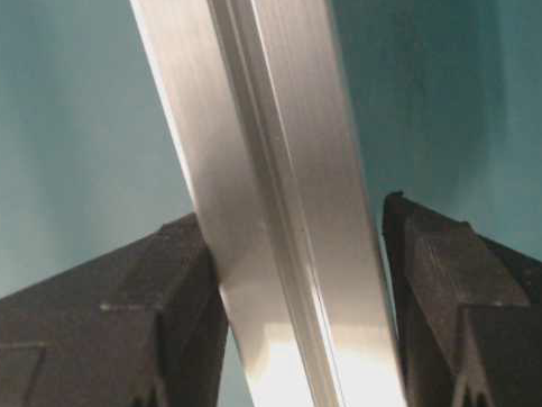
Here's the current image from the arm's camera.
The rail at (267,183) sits 12 cm from the camera.
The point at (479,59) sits 23 cm from the camera.
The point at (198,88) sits 12 cm from the camera.
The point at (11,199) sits 26 cm from the camera.
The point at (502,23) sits 22 cm from the camera.
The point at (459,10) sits 22 cm from the camera.
